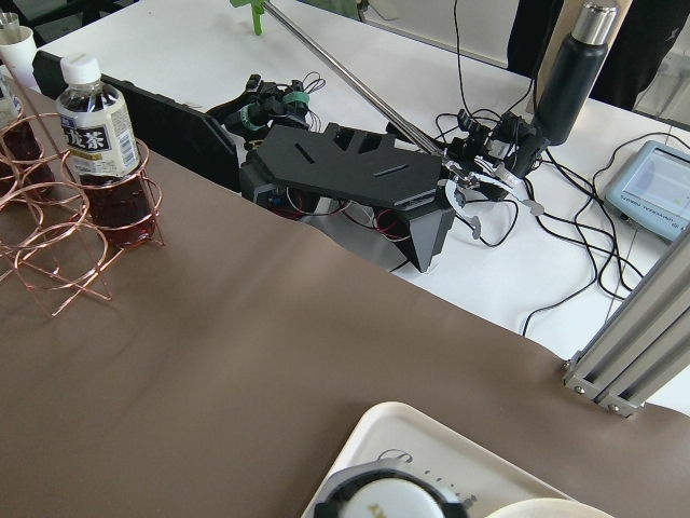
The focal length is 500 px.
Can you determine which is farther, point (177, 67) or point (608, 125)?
point (177, 67)

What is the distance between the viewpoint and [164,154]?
2.524 feet

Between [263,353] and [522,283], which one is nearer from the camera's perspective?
[263,353]

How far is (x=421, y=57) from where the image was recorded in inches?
42.94

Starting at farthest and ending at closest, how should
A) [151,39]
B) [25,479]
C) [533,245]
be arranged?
[151,39] > [533,245] > [25,479]

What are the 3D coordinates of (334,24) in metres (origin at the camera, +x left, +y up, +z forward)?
(0.027, 0.548, 1.172)

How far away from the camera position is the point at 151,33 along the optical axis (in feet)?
3.63

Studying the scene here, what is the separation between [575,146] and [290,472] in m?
0.78

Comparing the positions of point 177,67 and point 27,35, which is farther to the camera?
point 177,67

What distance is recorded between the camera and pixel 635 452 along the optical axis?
0.45m

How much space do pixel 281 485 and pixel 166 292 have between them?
0.794ft

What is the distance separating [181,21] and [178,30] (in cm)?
4.4

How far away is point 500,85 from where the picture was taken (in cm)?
103.0

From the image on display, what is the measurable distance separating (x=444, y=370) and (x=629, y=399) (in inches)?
6.60

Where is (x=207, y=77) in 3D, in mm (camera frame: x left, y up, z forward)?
(280, 364, 1007)

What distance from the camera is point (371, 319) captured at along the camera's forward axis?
0.53 metres

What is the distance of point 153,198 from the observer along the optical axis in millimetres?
620

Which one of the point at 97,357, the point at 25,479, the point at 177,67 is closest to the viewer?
the point at 25,479

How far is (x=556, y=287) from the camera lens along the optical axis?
70.4 cm

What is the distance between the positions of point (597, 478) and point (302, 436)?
263 mm

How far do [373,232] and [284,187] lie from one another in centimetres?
15.1

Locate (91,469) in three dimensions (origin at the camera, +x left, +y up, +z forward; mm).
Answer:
(219, -182, 426)

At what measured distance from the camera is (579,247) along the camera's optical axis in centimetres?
75.4
